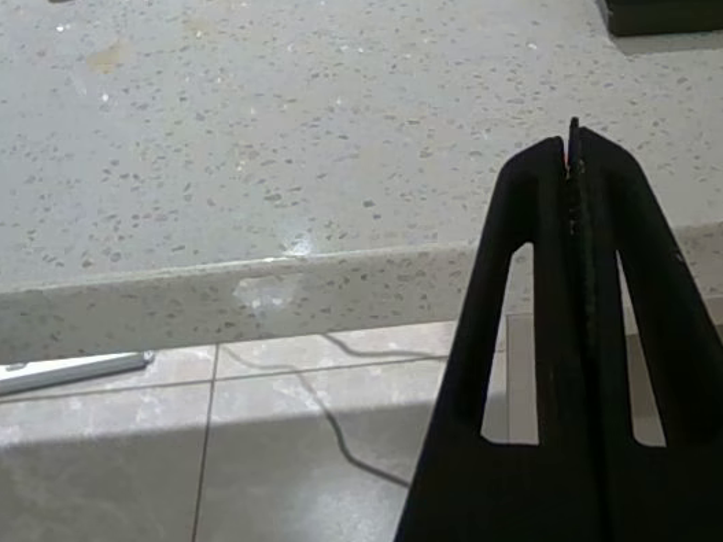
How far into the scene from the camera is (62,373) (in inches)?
53.83

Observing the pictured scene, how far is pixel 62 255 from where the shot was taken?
0.949 ft

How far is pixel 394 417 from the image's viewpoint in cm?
126.2

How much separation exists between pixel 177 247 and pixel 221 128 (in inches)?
2.11

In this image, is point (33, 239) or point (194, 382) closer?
point (33, 239)

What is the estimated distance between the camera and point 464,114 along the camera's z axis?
309 millimetres

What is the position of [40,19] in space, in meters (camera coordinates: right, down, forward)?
(-0.128, -0.102, 0.376)

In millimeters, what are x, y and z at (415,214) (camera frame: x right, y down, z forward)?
(18, -18, 282)

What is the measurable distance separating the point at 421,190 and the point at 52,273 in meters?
0.115

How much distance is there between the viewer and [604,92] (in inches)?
12.25

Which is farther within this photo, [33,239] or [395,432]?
[395,432]

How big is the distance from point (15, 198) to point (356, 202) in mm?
110

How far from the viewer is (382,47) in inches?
13.37

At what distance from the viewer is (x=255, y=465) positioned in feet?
4.076

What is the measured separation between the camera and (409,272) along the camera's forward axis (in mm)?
286

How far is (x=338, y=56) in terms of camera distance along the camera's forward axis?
1.114ft

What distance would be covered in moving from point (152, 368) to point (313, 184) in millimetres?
1110

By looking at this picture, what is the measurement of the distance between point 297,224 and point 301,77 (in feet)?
0.243

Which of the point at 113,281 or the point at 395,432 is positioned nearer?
the point at 113,281

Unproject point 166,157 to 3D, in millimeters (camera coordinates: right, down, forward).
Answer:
(-64, -39, 311)

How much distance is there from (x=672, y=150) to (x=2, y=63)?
0.254m
